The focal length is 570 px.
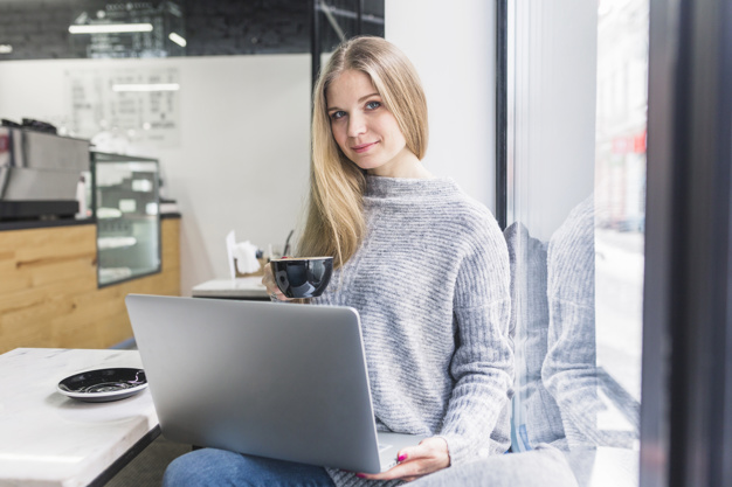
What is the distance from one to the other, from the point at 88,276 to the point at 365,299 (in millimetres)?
3132

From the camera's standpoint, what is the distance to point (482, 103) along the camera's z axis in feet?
5.71

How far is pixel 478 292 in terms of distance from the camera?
107 cm

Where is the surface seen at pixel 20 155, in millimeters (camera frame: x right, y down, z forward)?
(-1824, -463, 3002)

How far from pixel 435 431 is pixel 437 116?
1.01 m

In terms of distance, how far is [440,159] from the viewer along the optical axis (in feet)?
5.80

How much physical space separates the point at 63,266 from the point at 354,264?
2861 millimetres

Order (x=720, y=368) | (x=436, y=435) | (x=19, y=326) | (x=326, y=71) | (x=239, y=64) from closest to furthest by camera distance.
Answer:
1. (x=720, y=368)
2. (x=436, y=435)
3. (x=326, y=71)
4. (x=19, y=326)
5. (x=239, y=64)

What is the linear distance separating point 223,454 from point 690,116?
0.83 meters

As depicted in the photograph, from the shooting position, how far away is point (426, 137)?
125 centimetres

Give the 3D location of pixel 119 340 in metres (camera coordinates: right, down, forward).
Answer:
(-1.77, 0.70, 4.09)

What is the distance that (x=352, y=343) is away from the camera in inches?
27.3

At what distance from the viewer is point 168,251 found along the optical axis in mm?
5148

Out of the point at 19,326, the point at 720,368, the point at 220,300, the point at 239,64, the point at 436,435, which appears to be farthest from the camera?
the point at 239,64

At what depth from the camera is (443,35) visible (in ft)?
5.72

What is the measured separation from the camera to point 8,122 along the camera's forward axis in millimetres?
2984

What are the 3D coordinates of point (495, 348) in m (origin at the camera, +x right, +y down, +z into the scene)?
(0.24, 0.20, 1.06)

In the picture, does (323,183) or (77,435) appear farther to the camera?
(323,183)

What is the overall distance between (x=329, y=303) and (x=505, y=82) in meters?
0.89

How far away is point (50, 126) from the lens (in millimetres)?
3264

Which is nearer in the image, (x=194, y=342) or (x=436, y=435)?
(x=194, y=342)

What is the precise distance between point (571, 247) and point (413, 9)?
1076 millimetres
